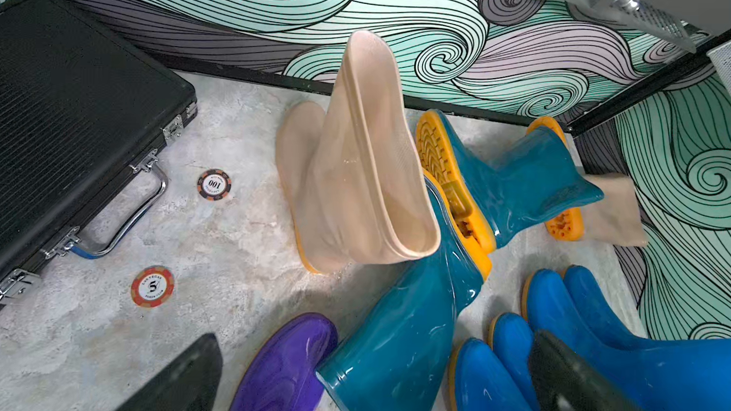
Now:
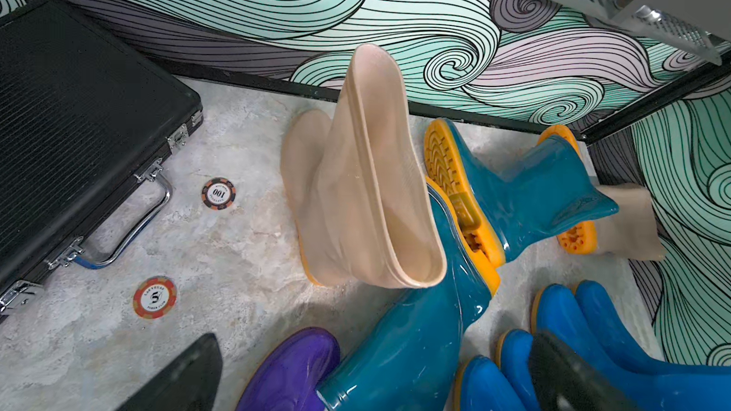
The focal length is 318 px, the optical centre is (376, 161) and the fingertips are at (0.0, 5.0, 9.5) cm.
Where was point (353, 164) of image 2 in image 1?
[350, 149]
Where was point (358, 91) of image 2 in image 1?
[355, 77]
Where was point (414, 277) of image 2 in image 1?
[411, 247]
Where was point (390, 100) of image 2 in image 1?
[385, 86]
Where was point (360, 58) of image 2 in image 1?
[355, 45]
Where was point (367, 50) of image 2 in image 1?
[362, 37]
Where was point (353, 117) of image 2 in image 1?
[349, 103]
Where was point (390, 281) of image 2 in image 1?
[388, 256]
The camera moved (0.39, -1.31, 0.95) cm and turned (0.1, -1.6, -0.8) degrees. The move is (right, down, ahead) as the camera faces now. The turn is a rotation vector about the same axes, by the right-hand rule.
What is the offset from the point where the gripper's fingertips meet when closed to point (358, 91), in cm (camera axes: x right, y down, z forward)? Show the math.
Match in image 1: (355, 77)
Lens distortion: small, but non-square pixels can throw off triangulation
Estimated depth ≈ 22.1 cm
Right of the camera ≈ -1.2 cm
Down from the camera ≈ -4.5 cm
Offset = (right, down, depth) - fingertips = (-1.2, -4.5, 22.1) - (0.0, 5.0, 9.5) = (-1.2, -9.5, 12.6) cm
Between the fingers? no
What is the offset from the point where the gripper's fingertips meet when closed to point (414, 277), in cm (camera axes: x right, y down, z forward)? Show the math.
Match in image 1: (411, 247)
Lens distortion: small, but non-square pixels can throw off triangulation
Estimated depth ≈ 20.5 cm
Right of the camera ≈ 2.5 cm
Down from the camera ≈ 7.0 cm
Offset = (right, down, depth) - fingertips = (2.5, 7.0, 20.5) - (0.0, 5.0, 9.5) = (2.5, 2.0, 11.0) cm
Between the fingers? no
